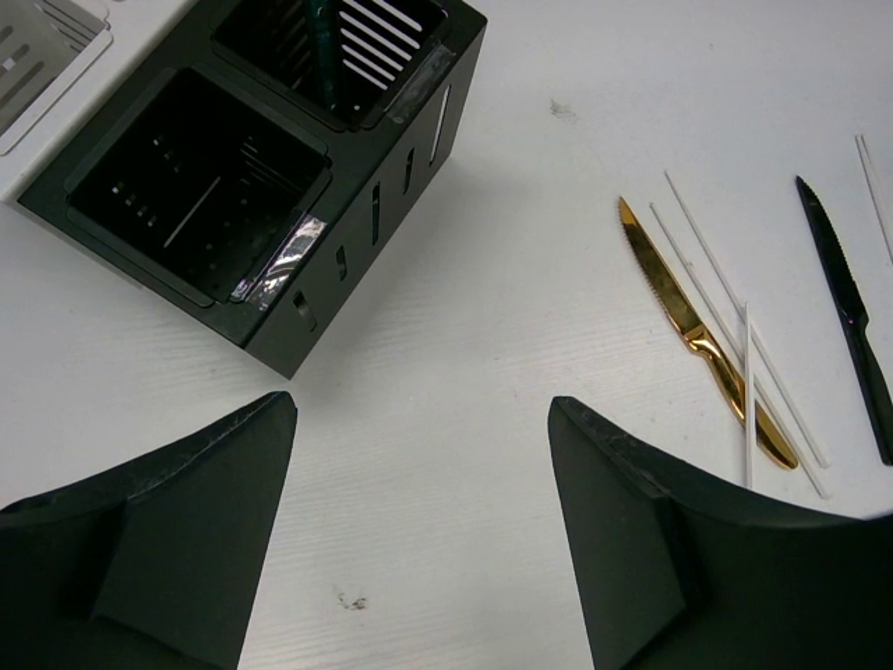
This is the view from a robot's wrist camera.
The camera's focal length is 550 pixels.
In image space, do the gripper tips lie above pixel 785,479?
Yes.
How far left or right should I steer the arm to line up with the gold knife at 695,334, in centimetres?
Estimate: 17.8 centimetres right.
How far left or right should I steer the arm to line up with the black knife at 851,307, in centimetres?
Estimate: 30.0 centimetres right.
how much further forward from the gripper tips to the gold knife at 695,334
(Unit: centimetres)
15.9 centimetres more.
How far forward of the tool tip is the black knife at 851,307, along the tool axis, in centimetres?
It's 18.6 centimetres.
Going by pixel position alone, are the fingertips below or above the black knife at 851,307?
In the picture, the fingertips are below the black knife at 851,307.
